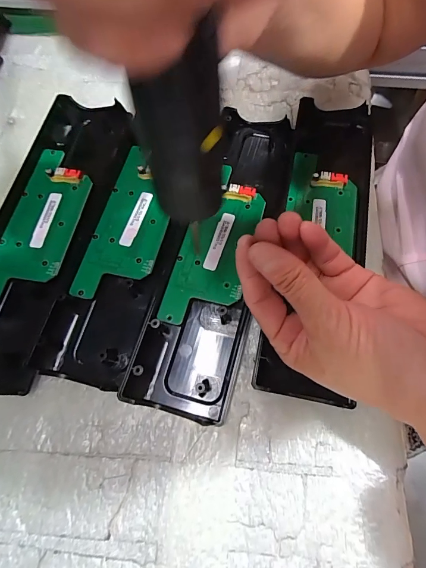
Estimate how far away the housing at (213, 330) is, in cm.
25.5
